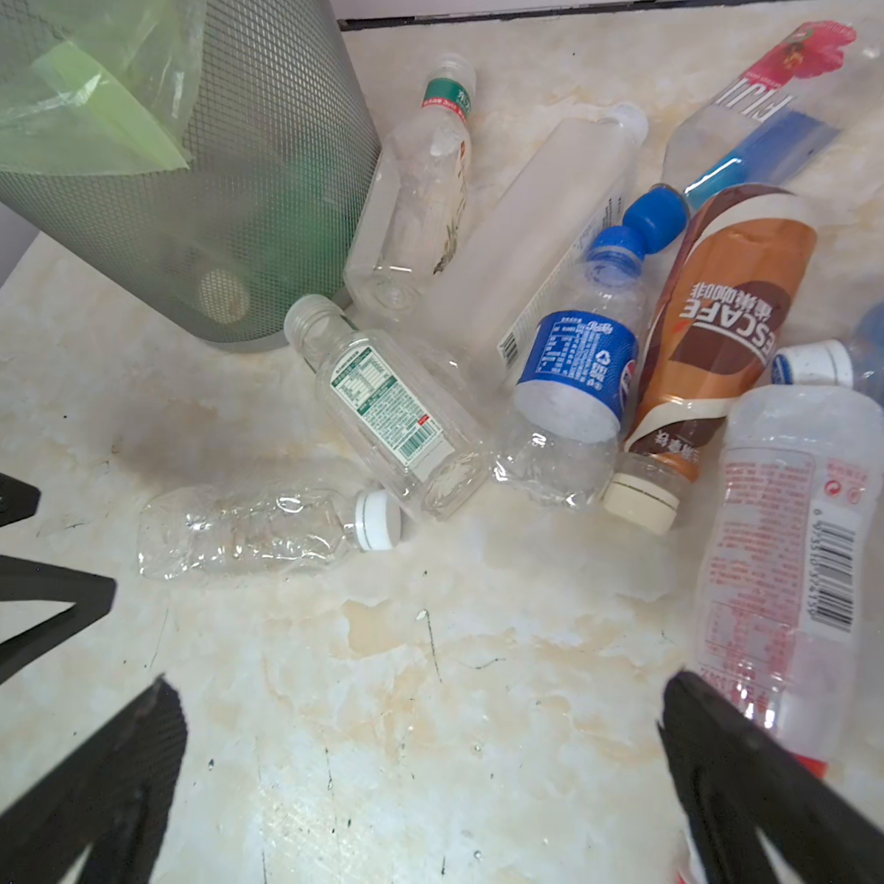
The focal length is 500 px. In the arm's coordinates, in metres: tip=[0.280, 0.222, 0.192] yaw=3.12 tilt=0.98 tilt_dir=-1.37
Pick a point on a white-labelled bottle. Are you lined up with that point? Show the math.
White-labelled bottle: at (404, 421)
Spot straight below the gripper: (529, 696)
Error right in the image ~ -0.044 m
Error up in the image ~ 0.118 m
Image right, in the arm's axes = (cos(yaw), sin(yaw)) = (cos(3.12), sin(3.12)) = (-1.000, 0.022)
Image up, in the arm's axes = (-sin(yaw), cos(yaw)) = (-0.022, -1.000)
Move = error right * image right + error up * image up = -0.044 * (-1.000, 0.022) + 0.118 * (-0.022, -1.000) = (0.041, -0.119) m
Target = tip + move = (0.280, 0.222) + (0.041, -0.119) = (0.321, 0.103) m
Length of the move = sqrt(0.041**2 + (-0.119)**2) = 0.126 m
Lined up (within 0.02 m)? 0.126 >= 0.02, so no
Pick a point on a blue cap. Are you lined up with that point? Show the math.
Blue cap: at (655, 216)
Spot straight below the gripper: (529, 696)
Error right in the image ~ 0.100 m
Error up in the image ~ 0.225 m
Image right, in the arm's axes = (cos(yaw), sin(yaw)) = (cos(3.12), sin(3.12)) = (-1.000, 0.022)
Image up, in the arm's axes = (-sin(yaw), cos(yaw)) = (-0.022, -1.000)
Move = error right * image right + error up * image up = 0.100 * (-1.000, 0.022) + 0.225 * (-0.022, -1.000) = (-0.105, -0.223) m
Target = tip + move = (0.280, 0.222) + (-0.105, -0.223) = (0.175, -0.001) m
Length of the move = sqrt((-0.105)**2 + (-0.223)**2) = 0.246 m
Lined up (within 0.02 m)? 0.246 >= 0.02, so no
